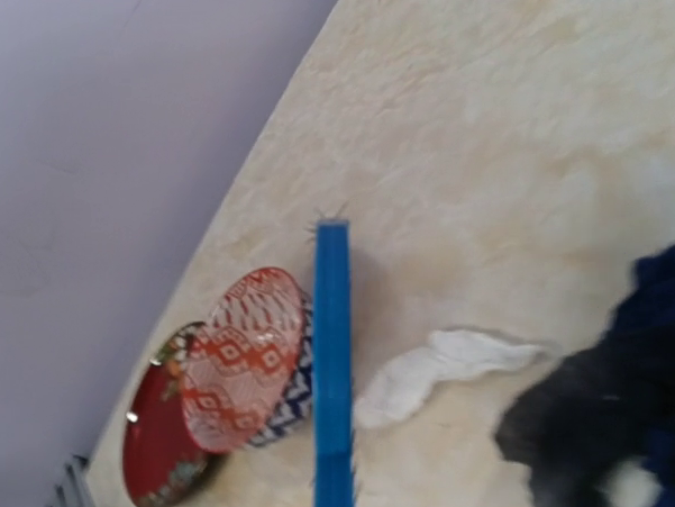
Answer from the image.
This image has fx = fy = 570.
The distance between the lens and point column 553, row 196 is 0.296 m.
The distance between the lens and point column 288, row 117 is 0.576 m.
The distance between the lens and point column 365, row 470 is 0.303 m.
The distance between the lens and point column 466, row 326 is 0.300 m.
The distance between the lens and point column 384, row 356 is 0.332 m.
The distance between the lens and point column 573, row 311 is 0.258 m.
